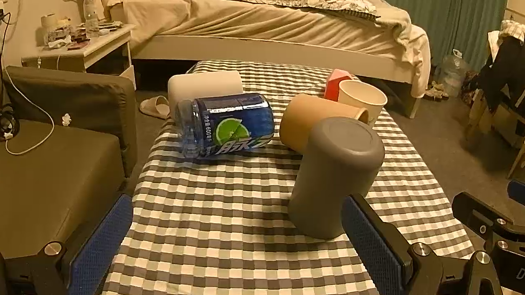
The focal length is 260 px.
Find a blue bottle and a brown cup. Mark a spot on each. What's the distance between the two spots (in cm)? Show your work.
Blue bottle: at (232, 123), depth ≈ 28.8 cm
Brown cup: at (304, 110), depth ≈ 29.1 cm
Difference in the image plane ≈ 8.4 cm
Depth difference = 29.1 - 28.8 = 0.3 cm
Distance = sqrt(difference in the image plane^2 + depth difference^2) = sqrt(8.4^2 + 0.3^2) = 8.4 cm
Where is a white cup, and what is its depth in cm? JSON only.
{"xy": [367, 91], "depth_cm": 33.7}
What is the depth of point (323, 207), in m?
0.20
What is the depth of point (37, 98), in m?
0.67
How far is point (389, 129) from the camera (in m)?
0.39
